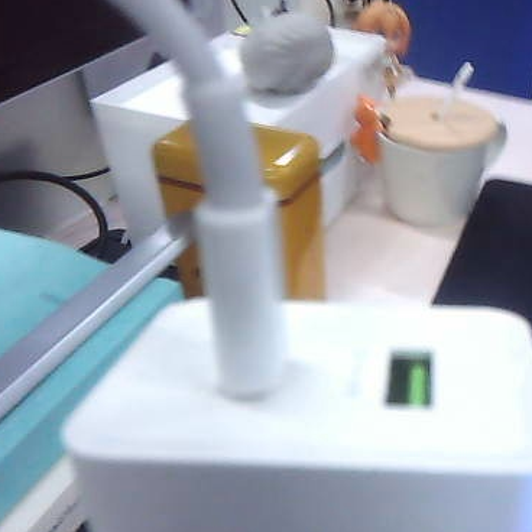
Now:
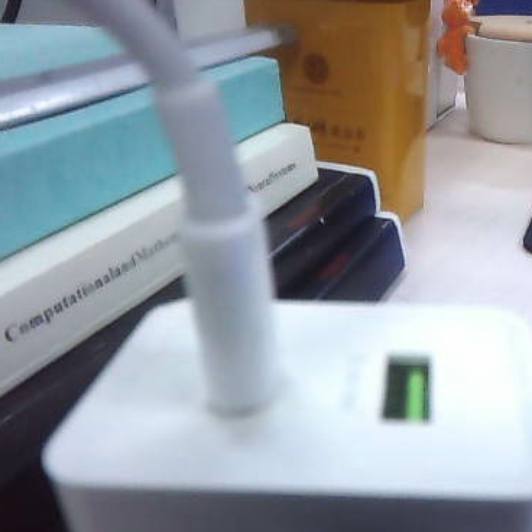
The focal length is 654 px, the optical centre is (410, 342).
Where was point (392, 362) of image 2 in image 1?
moved
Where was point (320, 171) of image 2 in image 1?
hidden
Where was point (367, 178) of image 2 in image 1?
hidden
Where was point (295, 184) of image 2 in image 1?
hidden
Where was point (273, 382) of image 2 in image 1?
moved
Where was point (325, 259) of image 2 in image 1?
hidden
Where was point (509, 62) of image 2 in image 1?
[415, 164]
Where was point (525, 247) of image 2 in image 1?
hidden
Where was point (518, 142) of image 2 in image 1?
[427, 226]
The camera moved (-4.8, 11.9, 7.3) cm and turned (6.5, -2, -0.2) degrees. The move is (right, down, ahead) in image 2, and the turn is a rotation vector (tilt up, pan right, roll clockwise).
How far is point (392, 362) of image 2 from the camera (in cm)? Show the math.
Match in image 1: it moved, so can't triangulate
Depth by eye ≈ 6.7 cm
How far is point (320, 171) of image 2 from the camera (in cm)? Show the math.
Match in image 1: hidden, so can't triangulate
Depth by eye ≈ 29.2 cm
